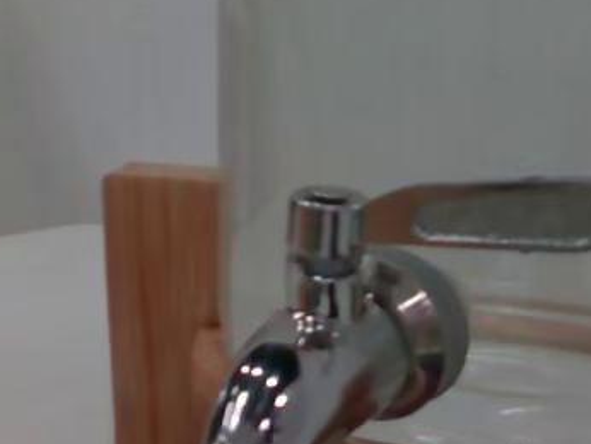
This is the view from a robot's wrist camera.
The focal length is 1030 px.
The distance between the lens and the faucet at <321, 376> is 17.7 cm.
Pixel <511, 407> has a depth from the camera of 21.3 cm.
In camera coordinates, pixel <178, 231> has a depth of 27.6 cm.
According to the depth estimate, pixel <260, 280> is 22.6 cm from the camera.
